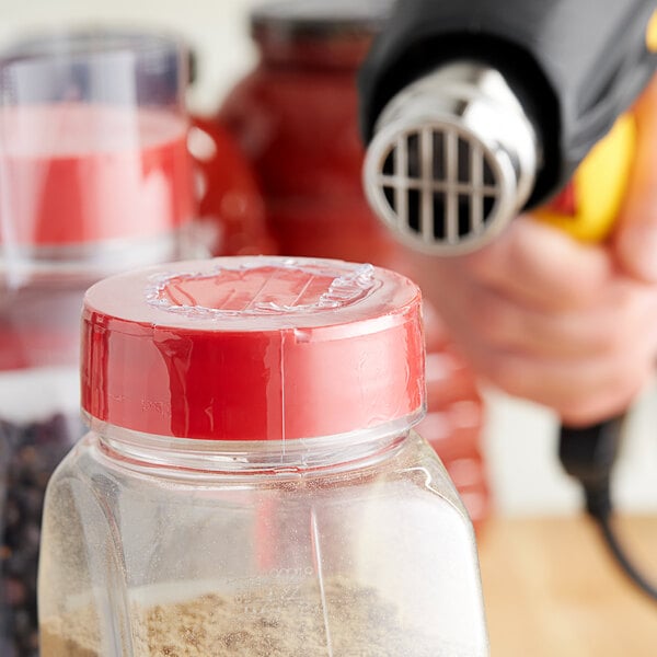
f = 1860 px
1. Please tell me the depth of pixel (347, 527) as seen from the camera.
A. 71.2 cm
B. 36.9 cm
B. 36.9 cm
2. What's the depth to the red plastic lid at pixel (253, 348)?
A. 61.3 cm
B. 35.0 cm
B. 35.0 cm
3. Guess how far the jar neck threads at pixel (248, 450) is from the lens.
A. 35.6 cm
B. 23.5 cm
A. 35.6 cm
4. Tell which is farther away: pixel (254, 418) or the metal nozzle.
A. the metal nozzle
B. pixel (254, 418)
A. the metal nozzle
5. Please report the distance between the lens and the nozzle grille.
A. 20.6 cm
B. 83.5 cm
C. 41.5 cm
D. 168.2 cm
C. 41.5 cm
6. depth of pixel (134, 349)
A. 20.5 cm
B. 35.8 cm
B. 35.8 cm
